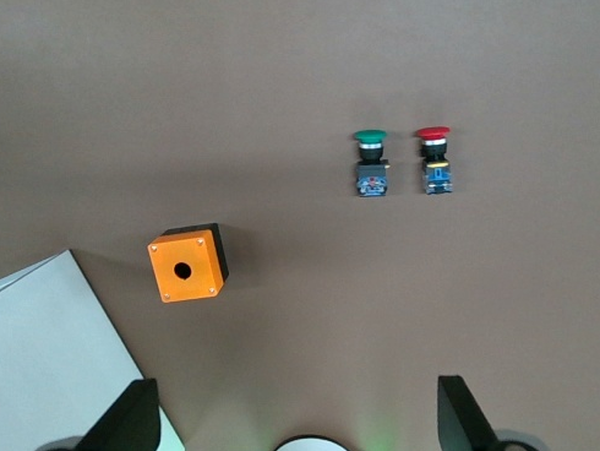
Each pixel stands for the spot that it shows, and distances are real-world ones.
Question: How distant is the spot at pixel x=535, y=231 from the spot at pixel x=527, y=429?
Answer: 0.310 m.

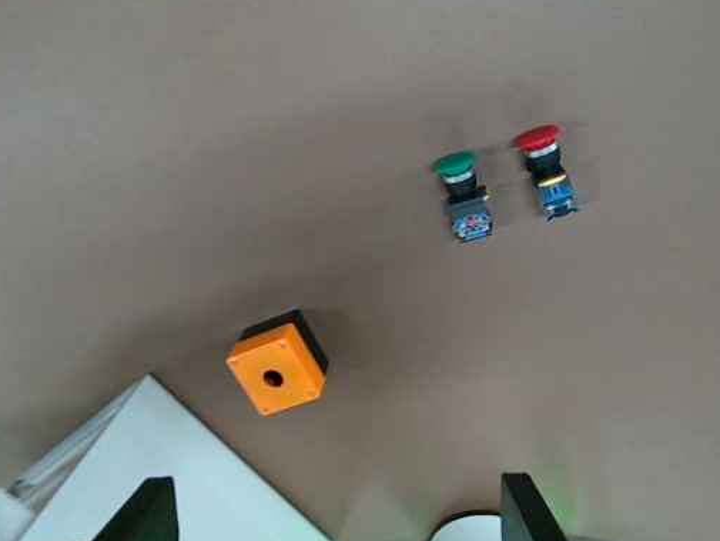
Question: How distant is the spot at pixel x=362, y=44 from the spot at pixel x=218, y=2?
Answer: 0.131 m.

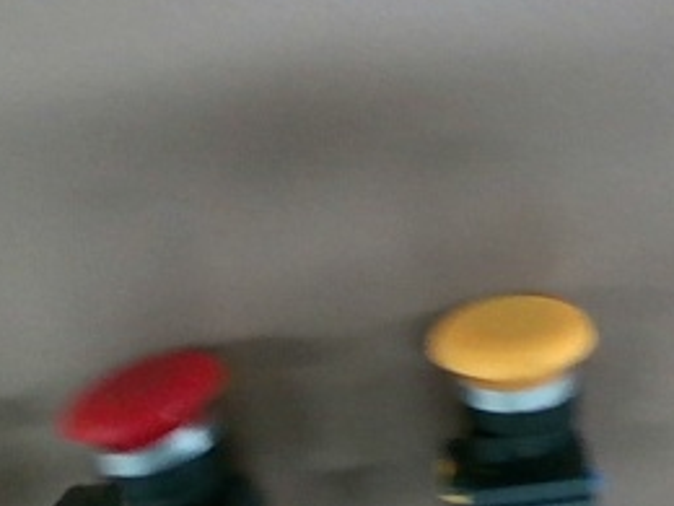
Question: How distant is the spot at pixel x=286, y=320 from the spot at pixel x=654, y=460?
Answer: 0.110 m.

